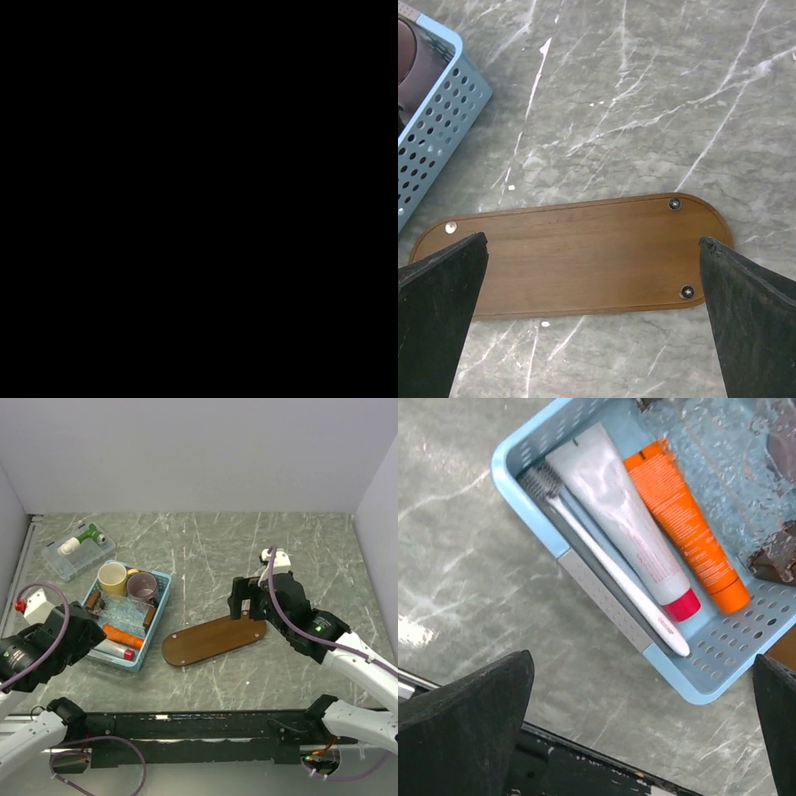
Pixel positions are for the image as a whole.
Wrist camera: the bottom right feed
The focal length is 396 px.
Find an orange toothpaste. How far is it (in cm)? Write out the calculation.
Pixel: (687, 530)
Endpoints: (642, 450), (732, 613)
Apparent size = √((732 - 642)² + (613 - 450)²) = 186 px
Physical size ≈ 15.0 cm
Distance = focal length · physical size / apparent size = 396 · 15.0 / 186 = 31.9 cm
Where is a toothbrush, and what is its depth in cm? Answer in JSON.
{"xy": [610, 563], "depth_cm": 30.6}
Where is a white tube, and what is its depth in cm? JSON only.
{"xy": [623, 521], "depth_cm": 29.7}
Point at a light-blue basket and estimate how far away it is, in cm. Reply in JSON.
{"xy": [702, 678], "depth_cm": 29.9}
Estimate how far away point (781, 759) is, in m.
0.113
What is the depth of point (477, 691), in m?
0.102
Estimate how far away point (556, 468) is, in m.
0.290
